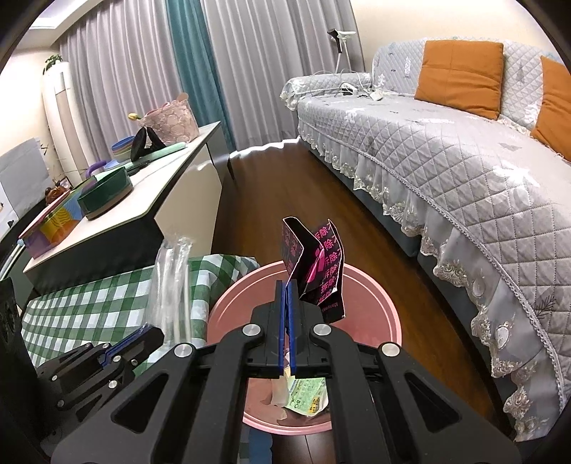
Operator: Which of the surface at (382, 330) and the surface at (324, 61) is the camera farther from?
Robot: the surface at (324, 61)
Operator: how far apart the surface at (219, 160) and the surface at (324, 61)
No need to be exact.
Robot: about 61 inches
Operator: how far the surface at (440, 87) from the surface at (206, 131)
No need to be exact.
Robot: about 44 inches
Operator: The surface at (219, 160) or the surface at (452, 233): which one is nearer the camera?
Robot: the surface at (452, 233)
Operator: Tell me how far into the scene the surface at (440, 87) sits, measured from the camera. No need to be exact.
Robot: about 25 inches
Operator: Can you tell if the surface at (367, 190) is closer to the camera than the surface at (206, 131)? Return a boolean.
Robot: true
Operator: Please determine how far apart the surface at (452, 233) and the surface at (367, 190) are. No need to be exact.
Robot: about 15 inches
